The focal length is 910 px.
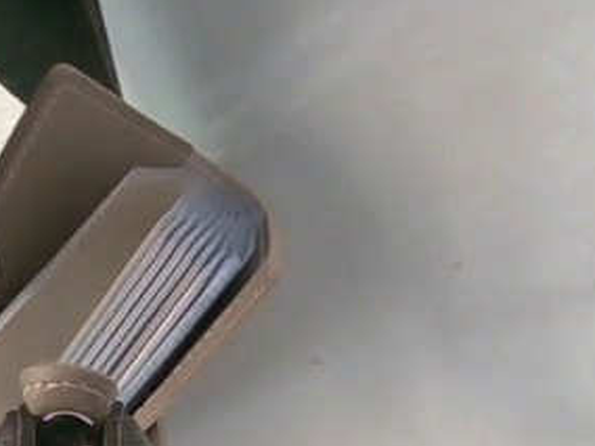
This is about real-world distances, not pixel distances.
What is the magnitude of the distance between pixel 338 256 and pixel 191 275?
0.07 metres

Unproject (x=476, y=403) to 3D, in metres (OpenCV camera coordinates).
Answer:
(0.040, 0.042, 0.220)

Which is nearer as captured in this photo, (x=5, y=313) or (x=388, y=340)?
(x=5, y=313)

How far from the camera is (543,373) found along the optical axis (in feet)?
0.71

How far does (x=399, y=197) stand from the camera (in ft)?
0.75

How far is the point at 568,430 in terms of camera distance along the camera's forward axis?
0.21 meters

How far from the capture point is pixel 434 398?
0.731 feet

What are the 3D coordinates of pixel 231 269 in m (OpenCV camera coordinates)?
(-0.013, 0.009, 0.174)

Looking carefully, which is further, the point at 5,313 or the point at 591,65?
the point at 591,65

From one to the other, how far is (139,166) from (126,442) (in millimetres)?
70

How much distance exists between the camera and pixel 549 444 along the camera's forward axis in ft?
0.71

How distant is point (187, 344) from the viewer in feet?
0.57

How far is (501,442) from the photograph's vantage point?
0.22 metres

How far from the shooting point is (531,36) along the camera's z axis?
22.6 centimetres

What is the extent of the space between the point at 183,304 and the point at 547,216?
0.09 meters

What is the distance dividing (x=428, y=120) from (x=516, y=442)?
0.254 ft

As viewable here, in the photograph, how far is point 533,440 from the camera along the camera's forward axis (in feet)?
0.71

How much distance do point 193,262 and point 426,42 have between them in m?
0.09

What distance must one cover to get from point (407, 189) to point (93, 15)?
0.277 ft

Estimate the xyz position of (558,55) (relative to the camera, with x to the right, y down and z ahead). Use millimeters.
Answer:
(55, -36, 224)
